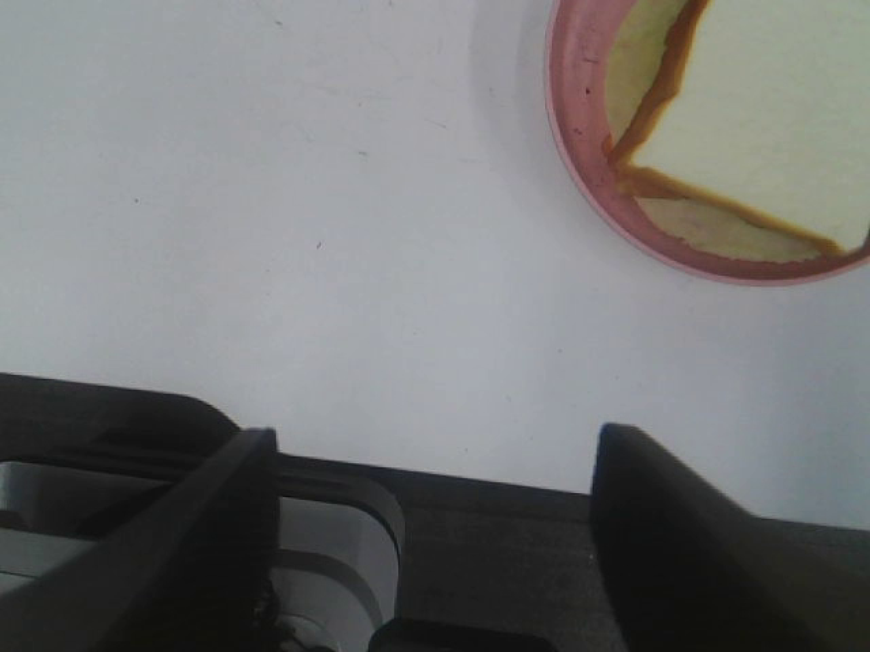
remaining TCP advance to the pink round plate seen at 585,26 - 0.279 m
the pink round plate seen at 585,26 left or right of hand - right
